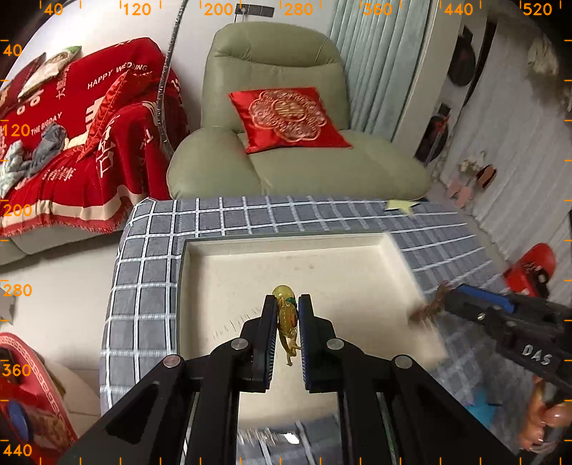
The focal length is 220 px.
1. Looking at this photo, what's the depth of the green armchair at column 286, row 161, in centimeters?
66.9
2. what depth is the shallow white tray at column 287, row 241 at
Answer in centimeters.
28.7
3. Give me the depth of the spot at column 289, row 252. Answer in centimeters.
29.9
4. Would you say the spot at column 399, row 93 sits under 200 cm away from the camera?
Yes.
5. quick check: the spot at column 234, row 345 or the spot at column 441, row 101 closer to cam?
spot at column 234, row 345
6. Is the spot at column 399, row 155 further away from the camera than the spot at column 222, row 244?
Yes.
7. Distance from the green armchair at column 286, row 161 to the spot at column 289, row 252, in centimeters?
46.2
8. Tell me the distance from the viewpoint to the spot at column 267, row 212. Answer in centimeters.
35.4
